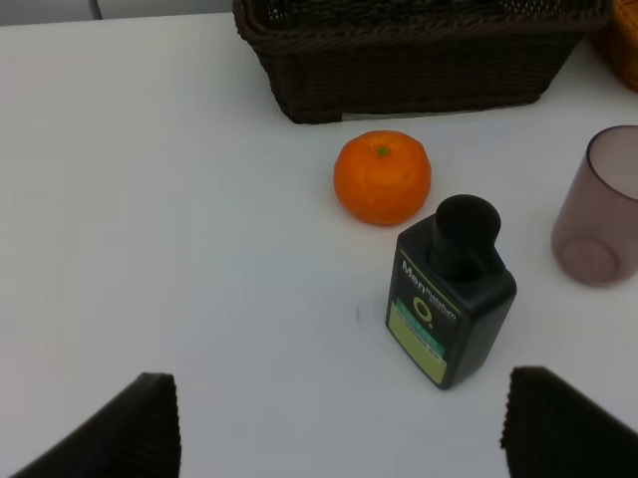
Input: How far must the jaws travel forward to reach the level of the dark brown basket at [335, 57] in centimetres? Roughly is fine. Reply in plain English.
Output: The dark brown basket at [335, 57] lies ahead of the gripper tips, along the gripper axis, by 39 cm.
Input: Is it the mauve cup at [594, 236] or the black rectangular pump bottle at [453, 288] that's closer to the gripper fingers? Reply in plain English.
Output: The fingertips lie closer to one of the mauve cup at [594, 236] and the black rectangular pump bottle at [453, 288]: the black rectangular pump bottle.
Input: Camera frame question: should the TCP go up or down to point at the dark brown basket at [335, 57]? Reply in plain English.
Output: In my own camera frame, to point at the dark brown basket at [335, 57] I have to go up.
